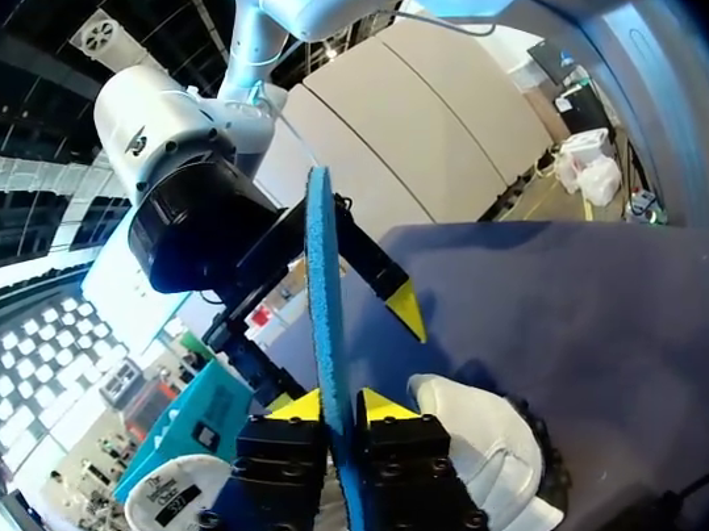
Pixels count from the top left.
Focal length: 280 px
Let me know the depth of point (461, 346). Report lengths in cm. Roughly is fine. 28
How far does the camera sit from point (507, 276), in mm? 305
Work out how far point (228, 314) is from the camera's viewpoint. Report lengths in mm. 172
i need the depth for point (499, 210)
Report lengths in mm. 2220
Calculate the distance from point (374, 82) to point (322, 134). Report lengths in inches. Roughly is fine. 25
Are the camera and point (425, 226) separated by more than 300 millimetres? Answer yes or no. yes
